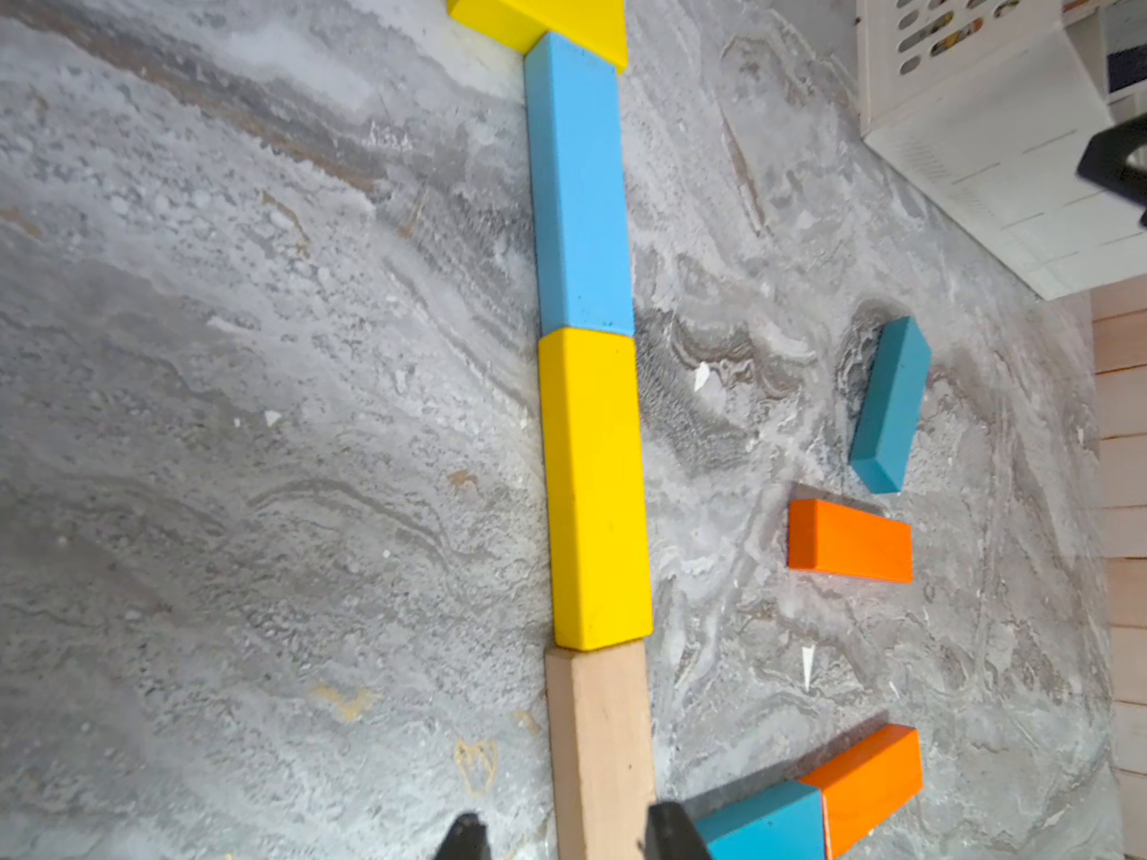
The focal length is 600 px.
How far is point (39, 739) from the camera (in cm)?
11.3
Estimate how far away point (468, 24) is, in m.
0.181
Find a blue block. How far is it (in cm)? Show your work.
Position in the image: (569, 81)
Edge pixels: (570, 41), (588, 329)
Size in the image = √((588 − 570)² + (329 − 41)²) = 289 px
Real size ≈ 8.5 cm
Depth = focal length × real size ÷ size in the image = 600 × 8.5 ÷ 289 = 17.6 cm
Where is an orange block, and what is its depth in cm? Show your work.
Position in the image: (869, 780)
Edge pixels: (845, 752), (886, 818)
Size in the image = √((886 − 845)² + (818 − 752)²) = 78 px
Real size ≈ 3.5 cm
Depth = focal length × real size ÷ size in the image = 600 × 3.5 ÷ 78 = 26.9 cm
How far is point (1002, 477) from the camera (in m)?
0.427
